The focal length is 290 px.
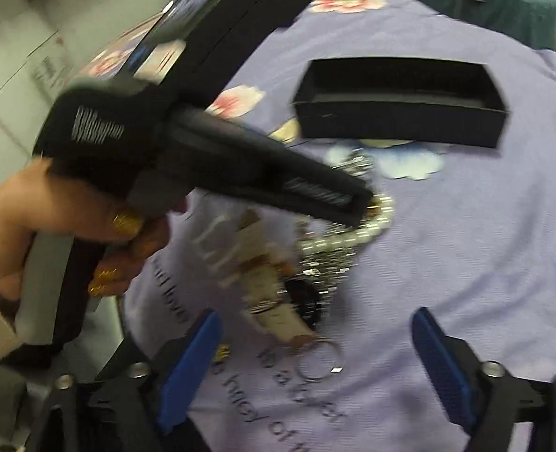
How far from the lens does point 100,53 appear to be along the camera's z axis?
767 mm

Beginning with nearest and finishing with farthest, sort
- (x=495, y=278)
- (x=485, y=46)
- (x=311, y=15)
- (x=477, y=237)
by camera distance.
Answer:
(x=495, y=278)
(x=477, y=237)
(x=485, y=46)
(x=311, y=15)

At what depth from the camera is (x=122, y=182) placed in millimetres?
79

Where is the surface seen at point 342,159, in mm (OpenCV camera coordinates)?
(54, -57, 239)

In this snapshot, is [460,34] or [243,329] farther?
[460,34]

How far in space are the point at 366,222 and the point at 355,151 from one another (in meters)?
0.081

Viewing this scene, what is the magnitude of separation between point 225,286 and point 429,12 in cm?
58.8

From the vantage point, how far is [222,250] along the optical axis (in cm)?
21.4

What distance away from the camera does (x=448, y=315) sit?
0.139 m

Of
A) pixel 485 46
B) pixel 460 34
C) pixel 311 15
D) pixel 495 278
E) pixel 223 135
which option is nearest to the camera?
pixel 223 135

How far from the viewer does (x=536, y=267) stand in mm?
130

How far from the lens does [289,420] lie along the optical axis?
0.137 meters

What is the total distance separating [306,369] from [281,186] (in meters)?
0.114

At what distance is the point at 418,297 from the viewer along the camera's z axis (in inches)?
6.03

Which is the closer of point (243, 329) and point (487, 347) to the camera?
point (487, 347)

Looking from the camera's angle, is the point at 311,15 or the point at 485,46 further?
the point at 311,15

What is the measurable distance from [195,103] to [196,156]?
0.019m

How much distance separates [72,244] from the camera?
9.8cm

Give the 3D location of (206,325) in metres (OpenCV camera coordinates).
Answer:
(-0.029, 0.038, 0.106)

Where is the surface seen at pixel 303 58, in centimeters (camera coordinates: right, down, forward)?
(3.0, -23.4, 35.2)

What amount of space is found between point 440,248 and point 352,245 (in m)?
0.060

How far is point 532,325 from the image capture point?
0.370 ft

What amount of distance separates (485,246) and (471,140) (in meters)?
0.104
